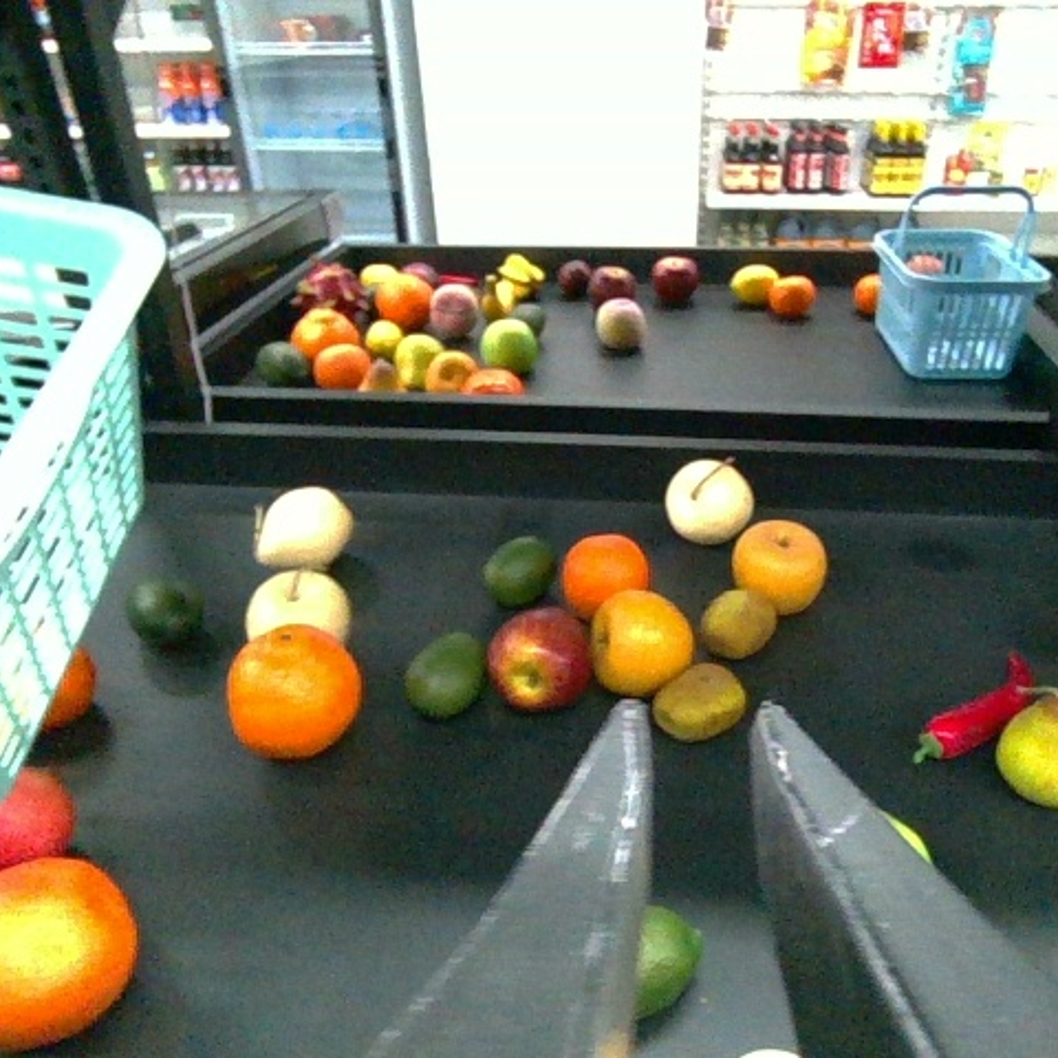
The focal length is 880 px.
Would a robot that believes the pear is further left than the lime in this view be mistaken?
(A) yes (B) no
A

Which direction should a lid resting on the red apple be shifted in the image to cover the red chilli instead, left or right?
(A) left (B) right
B

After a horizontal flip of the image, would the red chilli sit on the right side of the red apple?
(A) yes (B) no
B

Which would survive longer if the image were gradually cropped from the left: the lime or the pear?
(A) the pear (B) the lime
A

